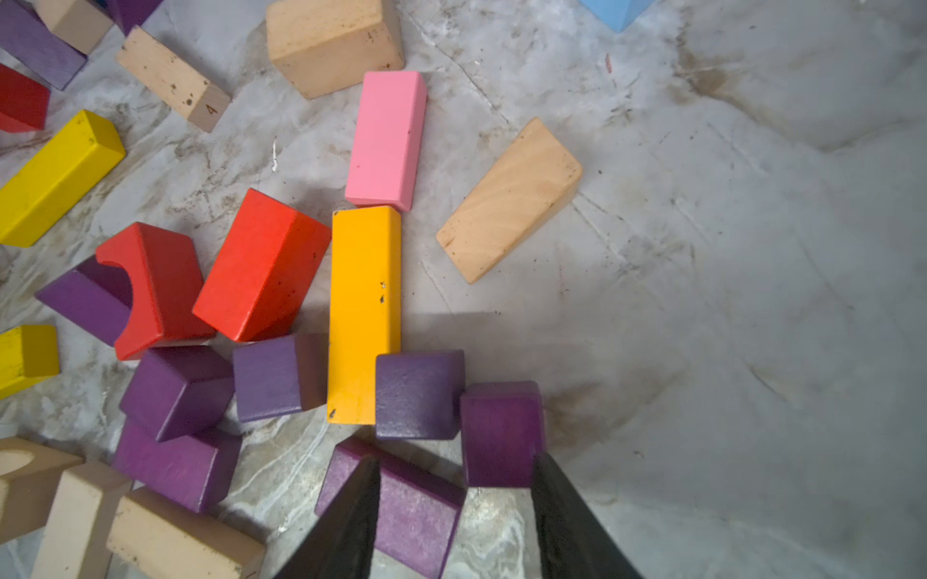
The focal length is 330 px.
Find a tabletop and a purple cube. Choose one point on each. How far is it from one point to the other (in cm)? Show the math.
Tabletop: at (752, 251), depth ≈ 13.1 cm
Purple cube: at (502, 432), depth ≈ 11.3 cm
Difference across the image ≈ 11.9 cm
Depth difference = 13.1 - 11.3 = 1.8 cm
Total distance = sqrt(difference across the image^2 + depth difference^2) = sqrt(11.9^2 + 1.8^2) = 12.0 cm
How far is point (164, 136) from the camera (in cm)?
20.1
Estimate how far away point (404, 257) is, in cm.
15.8
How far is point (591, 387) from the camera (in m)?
0.136
